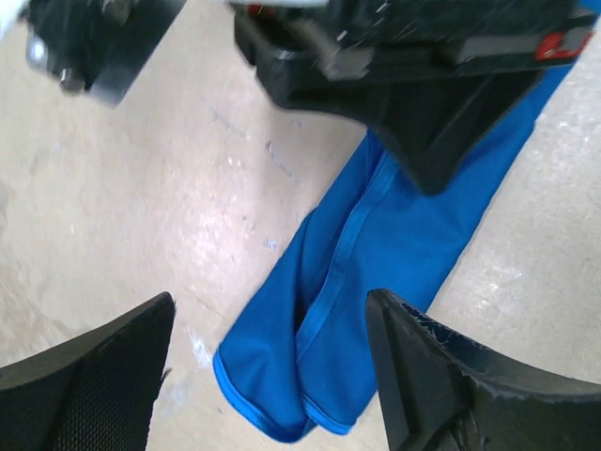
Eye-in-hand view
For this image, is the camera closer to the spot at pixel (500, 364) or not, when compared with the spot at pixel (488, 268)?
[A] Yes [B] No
A
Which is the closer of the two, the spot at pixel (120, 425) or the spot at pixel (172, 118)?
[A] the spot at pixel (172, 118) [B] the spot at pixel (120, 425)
B
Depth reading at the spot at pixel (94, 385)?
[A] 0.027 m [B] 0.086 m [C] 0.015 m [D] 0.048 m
B
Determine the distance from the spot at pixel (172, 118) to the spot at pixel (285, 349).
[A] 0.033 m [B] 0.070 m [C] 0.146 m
C
